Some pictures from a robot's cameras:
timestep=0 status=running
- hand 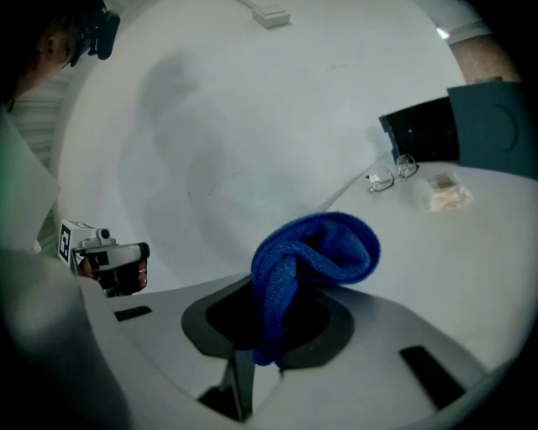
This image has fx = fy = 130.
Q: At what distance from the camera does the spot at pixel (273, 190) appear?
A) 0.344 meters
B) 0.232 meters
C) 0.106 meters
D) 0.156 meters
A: A
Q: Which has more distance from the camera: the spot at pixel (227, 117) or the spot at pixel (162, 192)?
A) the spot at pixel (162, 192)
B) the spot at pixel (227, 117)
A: A
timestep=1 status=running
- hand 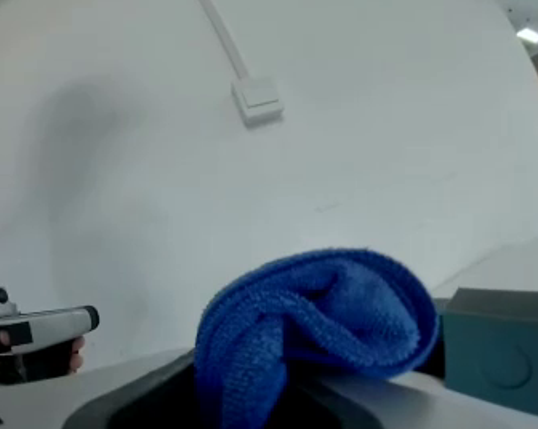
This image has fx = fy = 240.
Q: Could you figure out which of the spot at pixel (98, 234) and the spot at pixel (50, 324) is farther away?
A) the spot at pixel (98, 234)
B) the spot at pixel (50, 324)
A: A
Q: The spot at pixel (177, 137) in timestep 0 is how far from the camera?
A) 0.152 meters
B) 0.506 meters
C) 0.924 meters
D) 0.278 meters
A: D
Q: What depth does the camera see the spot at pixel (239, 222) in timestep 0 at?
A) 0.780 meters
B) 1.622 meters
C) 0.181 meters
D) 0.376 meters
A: D
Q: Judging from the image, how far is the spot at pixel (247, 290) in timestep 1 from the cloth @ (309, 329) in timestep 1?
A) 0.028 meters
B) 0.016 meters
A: A
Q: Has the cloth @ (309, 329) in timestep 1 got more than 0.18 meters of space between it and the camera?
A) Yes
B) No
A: B
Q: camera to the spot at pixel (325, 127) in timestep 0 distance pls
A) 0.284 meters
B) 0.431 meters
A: A
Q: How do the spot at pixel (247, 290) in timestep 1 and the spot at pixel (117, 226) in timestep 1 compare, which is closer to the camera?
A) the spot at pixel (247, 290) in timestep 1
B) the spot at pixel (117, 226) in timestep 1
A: A
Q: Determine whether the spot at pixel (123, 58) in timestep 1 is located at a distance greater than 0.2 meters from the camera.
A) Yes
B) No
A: A
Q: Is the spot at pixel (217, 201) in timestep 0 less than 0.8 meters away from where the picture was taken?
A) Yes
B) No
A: A
